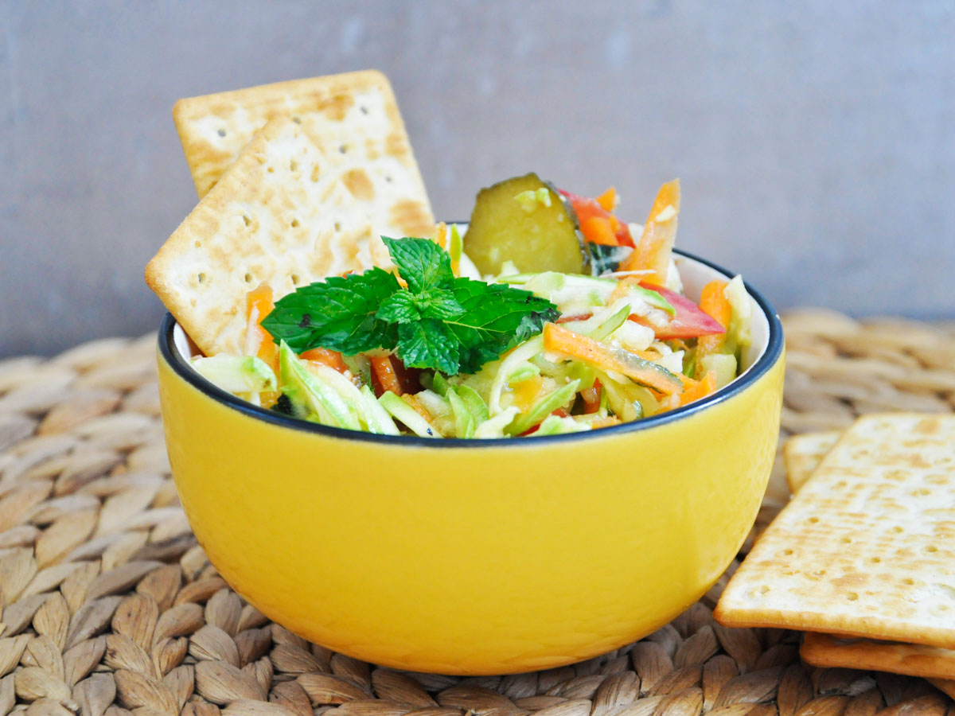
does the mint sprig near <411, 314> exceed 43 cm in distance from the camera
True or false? false
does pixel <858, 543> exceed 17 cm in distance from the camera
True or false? true
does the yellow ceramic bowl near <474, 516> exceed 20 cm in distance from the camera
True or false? true
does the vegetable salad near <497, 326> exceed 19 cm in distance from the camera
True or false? true
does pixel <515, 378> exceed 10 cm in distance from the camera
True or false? true
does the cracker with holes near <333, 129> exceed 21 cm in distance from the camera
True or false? true
